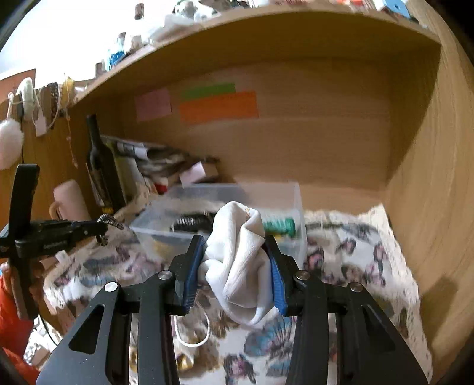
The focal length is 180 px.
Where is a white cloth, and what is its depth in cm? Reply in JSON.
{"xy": [236, 268], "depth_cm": 8.3}
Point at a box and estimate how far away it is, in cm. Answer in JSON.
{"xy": [275, 199], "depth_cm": 34.8}
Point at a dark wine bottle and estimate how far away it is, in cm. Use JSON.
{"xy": [101, 163], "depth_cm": 33.7}
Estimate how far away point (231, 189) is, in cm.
36.0
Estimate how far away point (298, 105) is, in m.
0.337
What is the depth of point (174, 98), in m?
0.425
